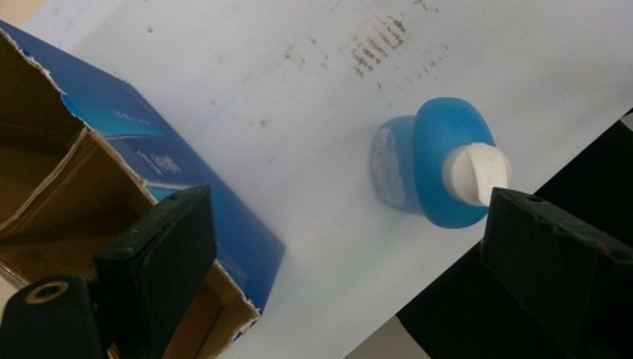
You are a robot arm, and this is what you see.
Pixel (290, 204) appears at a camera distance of 36.0 centimetres.
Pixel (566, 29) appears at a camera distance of 35.2 centimetres.
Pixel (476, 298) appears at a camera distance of 45.5 centimetres.
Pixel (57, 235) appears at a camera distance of 24.2 centimetres.
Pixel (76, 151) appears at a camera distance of 19.2 centimetres.
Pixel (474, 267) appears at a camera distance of 46.2 centimetres.
